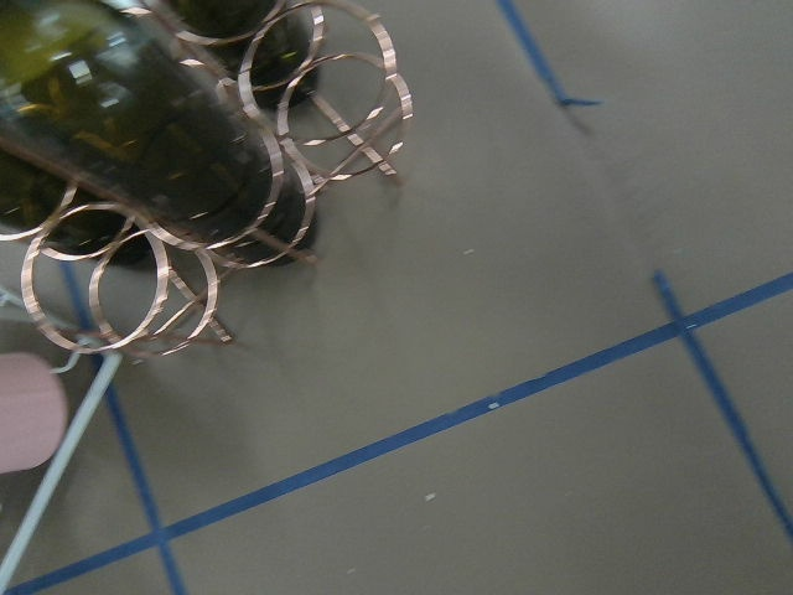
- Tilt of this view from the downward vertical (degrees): 11
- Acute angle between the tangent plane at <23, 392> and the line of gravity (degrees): 26
